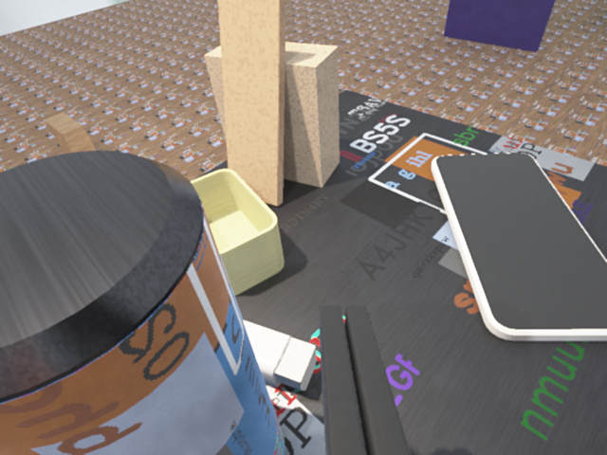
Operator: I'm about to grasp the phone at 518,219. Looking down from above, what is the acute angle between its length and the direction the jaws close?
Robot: 88°
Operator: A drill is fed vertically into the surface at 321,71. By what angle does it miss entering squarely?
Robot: 90°
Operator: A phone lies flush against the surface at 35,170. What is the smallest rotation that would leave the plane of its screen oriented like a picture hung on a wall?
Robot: 90°
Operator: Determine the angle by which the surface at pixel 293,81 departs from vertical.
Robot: 0°
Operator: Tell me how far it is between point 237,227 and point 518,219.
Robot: 17.7 cm
